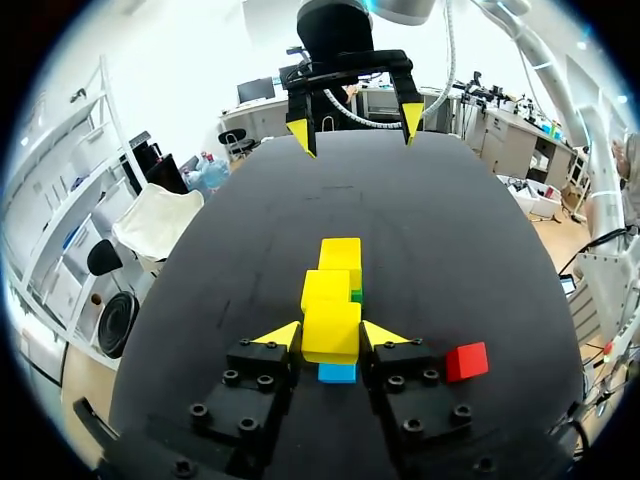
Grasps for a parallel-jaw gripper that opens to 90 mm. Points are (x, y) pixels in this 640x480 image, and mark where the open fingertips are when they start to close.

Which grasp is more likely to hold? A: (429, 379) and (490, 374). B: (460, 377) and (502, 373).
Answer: A

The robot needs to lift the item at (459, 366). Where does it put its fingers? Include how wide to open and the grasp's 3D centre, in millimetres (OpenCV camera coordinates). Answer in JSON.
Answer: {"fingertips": [[432, 394], [484, 336]], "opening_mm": 83, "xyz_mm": [127, 116, 149]}

